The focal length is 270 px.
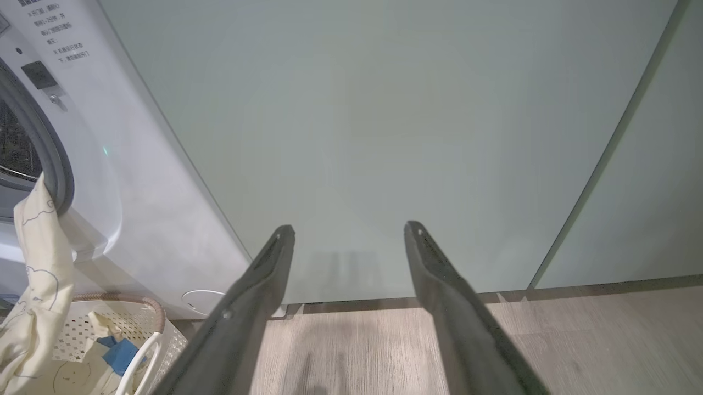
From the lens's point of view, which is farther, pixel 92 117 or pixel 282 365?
pixel 282 365

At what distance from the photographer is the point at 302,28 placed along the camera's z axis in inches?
7.42

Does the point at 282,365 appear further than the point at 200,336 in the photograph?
Yes

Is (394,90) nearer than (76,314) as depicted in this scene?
Yes

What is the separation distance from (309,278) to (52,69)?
1.170 feet

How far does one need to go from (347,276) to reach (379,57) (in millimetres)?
303

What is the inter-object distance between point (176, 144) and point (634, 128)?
43.5cm

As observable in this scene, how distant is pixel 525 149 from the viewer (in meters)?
0.26

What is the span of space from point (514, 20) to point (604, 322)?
1.825 feet

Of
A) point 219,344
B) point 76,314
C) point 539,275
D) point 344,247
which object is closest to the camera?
point 219,344

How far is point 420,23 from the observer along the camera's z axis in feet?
0.61

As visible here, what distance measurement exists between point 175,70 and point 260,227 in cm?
18.6

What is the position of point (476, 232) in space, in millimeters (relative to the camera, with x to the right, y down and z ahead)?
(160, 43, 339)

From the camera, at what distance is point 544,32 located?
7.47 inches

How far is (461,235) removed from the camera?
0.34m

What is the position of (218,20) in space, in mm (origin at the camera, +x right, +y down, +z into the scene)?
(-92, -126, 184)

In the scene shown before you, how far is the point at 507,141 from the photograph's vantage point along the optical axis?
0.823ft

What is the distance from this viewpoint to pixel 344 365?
0.46m

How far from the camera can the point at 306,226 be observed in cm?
32.8

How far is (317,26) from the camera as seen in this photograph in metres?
0.19

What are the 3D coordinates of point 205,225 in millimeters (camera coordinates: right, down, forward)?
(-177, 33, 329)

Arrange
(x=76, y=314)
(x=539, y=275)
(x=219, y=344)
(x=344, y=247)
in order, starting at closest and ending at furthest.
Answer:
1. (x=219, y=344)
2. (x=344, y=247)
3. (x=539, y=275)
4. (x=76, y=314)

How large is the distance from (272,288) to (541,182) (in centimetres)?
31.0
